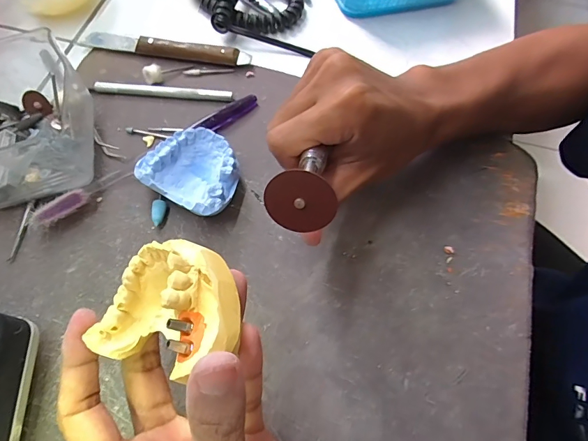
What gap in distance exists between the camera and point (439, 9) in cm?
39.7

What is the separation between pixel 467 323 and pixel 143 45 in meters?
0.340

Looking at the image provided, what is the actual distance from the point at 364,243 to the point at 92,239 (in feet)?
0.628

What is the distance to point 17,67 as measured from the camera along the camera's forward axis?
26.8 centimetres

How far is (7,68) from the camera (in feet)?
0.871

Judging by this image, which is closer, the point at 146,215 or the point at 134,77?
the point at 146,215

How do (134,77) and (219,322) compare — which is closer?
(219,322)

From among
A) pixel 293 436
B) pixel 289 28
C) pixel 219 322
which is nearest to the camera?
pixel 219 322

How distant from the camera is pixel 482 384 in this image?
0.799 ft

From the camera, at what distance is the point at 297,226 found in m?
0.188

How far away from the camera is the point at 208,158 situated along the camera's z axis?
28.3 cm

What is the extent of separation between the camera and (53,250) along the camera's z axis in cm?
25.8

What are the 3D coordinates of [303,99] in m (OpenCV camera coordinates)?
(0.005, -0.069, 0.221)

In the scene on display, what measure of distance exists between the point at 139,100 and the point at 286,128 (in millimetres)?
172

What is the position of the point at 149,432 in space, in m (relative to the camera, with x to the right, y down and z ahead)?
(-0.066, 0.096, 0.173)

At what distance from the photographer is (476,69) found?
285mm

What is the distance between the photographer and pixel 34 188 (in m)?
0.264

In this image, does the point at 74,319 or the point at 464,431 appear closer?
the point at 74,319

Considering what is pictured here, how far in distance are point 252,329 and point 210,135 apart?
6.48 inches

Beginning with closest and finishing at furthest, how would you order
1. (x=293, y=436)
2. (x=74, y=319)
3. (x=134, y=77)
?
1. (x=74, y=319)
2. (x=293, y=436)
3. (x=134, y=77)

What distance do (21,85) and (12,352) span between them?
19.6cm

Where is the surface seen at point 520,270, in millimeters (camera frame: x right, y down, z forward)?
(158, 35, 279)

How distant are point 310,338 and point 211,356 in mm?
127
